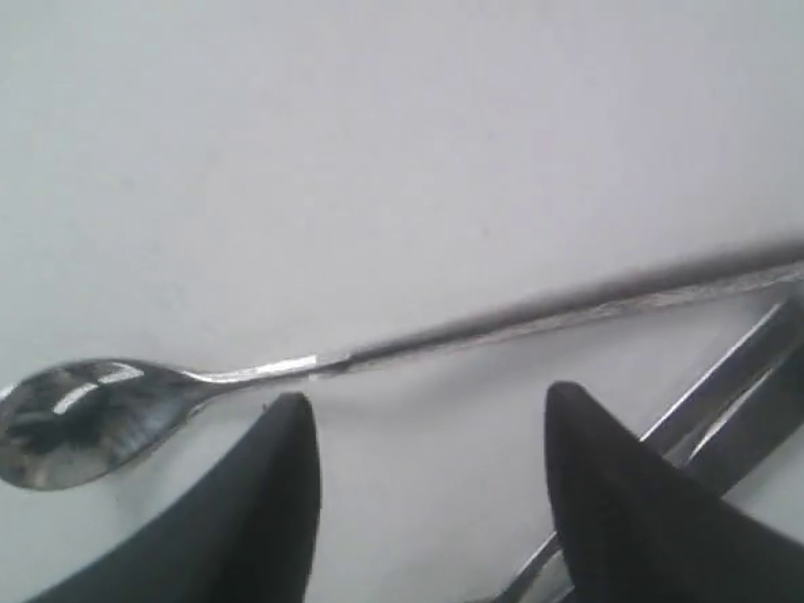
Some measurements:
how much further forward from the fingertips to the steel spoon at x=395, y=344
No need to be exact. 2 in.
